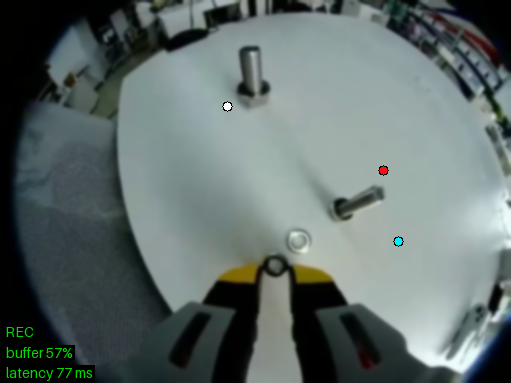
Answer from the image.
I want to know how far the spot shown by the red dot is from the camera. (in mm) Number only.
145
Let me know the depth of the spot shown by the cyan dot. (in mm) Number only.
125
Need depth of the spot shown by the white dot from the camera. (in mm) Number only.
170
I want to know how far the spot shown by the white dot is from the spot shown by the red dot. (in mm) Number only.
182
